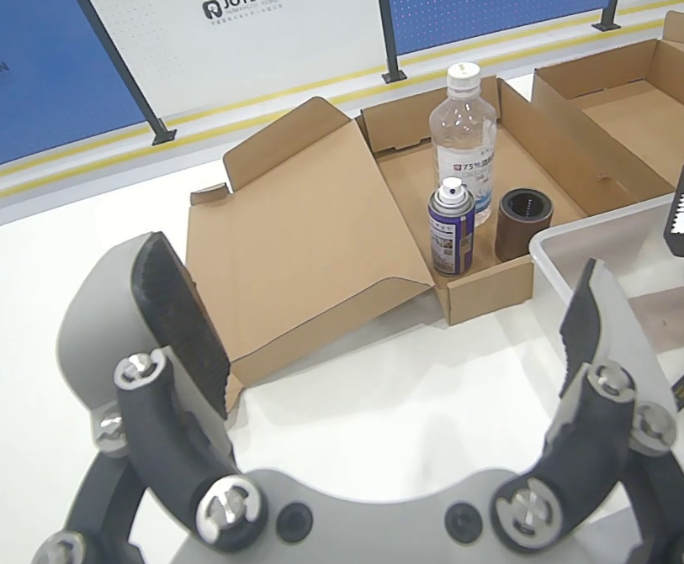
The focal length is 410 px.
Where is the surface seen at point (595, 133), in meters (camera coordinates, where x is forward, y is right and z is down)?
(0.440, 0.304, -0.177)

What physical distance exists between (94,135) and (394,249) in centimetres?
281.4

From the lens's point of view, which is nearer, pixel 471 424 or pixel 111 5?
pixel 471 424

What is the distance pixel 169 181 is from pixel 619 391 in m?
0.690

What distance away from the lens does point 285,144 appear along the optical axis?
0.555 meters

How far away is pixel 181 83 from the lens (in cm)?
234.9

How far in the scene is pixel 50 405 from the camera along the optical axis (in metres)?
0.446

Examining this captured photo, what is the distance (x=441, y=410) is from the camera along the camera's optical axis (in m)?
0.353

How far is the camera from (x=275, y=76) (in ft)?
7.815

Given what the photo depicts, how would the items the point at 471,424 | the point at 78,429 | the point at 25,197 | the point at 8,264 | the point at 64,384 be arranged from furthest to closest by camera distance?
the point at 25,197 > the point at 8,264 > the point at 64,384 > the point at 78,429 > the point at 471,424

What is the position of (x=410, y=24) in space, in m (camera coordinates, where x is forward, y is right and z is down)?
(2.213, 0.398, -1.532)

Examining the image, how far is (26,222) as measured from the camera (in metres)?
0.669

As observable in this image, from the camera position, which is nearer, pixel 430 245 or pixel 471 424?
pixel 471 424

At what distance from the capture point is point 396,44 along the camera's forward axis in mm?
2304

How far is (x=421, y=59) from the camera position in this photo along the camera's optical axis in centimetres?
243.2

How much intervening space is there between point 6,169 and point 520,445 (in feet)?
11.237

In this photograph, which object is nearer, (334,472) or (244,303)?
(334,472)

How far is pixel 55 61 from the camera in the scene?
2.152 meters

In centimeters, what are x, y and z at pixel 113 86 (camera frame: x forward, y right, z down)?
(230.1, -134.1, -113.1)

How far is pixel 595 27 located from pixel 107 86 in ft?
9.976

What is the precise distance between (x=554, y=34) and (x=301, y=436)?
2931 millimetres

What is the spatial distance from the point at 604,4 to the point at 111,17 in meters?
2.929

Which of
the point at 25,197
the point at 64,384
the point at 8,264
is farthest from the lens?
the point at 25,197
